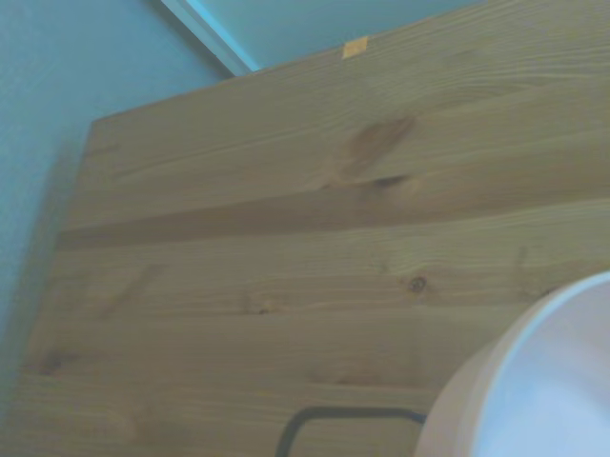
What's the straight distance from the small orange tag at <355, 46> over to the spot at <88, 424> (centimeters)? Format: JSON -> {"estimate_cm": 36.3}
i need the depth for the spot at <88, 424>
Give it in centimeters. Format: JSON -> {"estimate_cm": 45.7}
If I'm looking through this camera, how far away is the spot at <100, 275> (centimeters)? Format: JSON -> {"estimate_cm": 52.5}
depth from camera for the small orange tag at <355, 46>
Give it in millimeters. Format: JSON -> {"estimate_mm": 469}
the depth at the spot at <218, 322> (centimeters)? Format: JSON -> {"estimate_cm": 42.9}
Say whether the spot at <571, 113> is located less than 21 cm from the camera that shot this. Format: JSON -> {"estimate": false}
